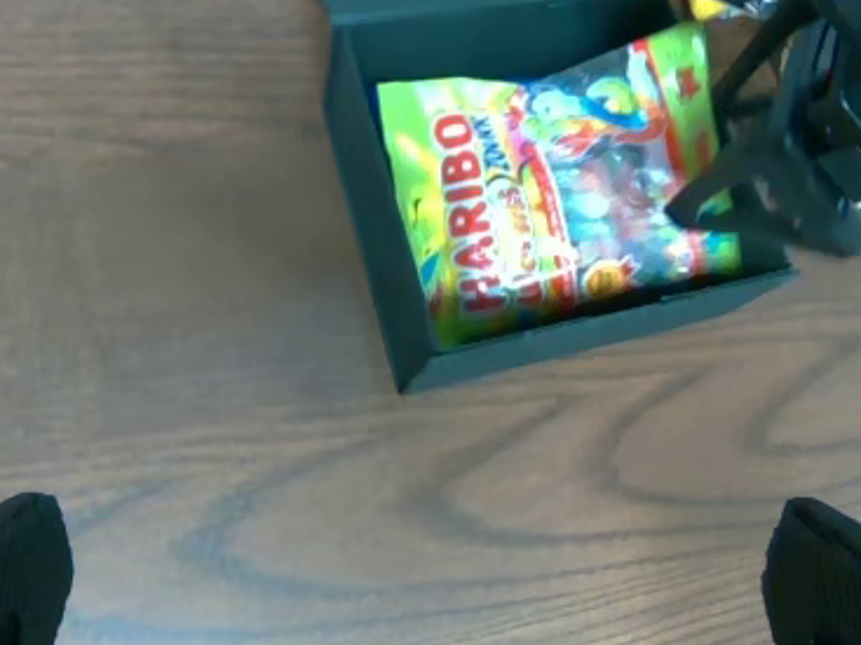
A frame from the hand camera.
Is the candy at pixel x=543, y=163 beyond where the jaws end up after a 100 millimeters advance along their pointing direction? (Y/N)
Y
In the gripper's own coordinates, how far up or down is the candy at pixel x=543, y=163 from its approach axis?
Down 54 millimeters
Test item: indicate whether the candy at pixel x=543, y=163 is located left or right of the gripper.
Right
